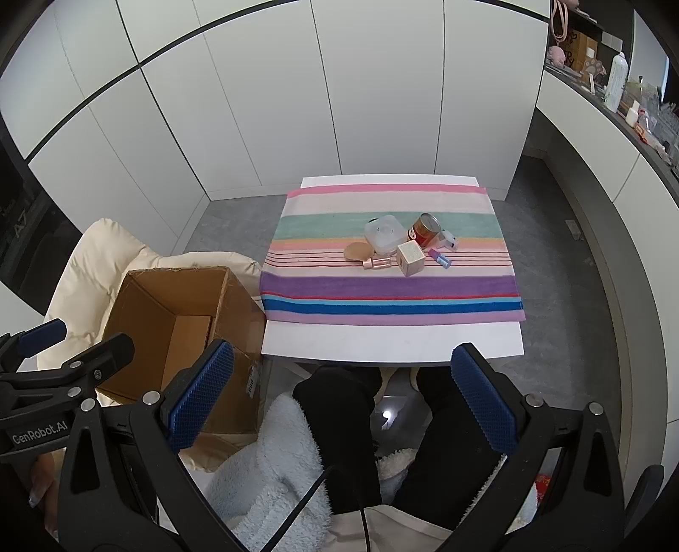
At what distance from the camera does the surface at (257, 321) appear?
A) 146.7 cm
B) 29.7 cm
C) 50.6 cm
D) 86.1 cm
C
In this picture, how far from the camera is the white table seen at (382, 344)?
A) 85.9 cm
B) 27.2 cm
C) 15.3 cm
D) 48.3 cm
D
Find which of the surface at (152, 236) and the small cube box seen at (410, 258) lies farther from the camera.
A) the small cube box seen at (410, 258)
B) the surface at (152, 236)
B
